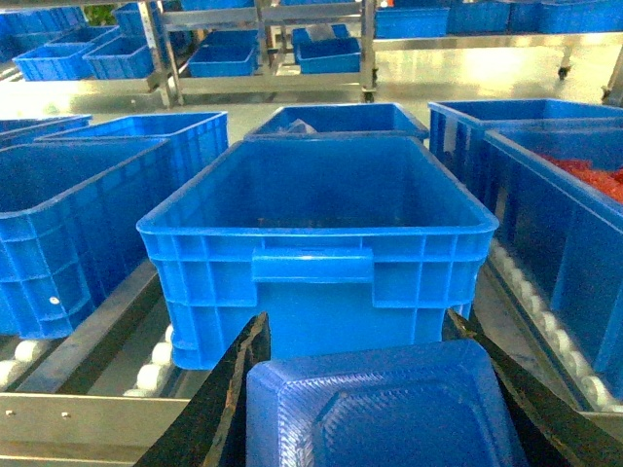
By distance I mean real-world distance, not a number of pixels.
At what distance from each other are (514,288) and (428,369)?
22.24 inches

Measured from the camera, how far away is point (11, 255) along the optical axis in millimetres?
404

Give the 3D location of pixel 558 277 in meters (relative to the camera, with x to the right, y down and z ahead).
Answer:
(0.278, 0.044, 0.455)

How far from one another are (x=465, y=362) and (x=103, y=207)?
0.560 m

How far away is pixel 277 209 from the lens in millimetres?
759

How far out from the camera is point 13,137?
0.904 m

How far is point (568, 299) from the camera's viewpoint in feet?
1.464

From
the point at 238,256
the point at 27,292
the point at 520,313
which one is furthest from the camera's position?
the point at 520,313

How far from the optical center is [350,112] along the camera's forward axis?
1117 mm

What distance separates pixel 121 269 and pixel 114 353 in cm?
14.6

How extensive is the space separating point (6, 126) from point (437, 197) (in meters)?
1.240

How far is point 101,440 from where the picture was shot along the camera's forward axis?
0.368 metres

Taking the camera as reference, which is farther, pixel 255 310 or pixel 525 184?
pixel 525 184

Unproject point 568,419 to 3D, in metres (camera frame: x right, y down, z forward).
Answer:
(0.040, 0.029, 0.062)

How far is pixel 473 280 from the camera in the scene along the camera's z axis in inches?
13.67

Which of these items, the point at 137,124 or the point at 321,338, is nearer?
the point at 321,338

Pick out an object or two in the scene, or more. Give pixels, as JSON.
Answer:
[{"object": "empty bin", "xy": [317, 238]}]

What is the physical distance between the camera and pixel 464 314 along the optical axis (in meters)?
0.363
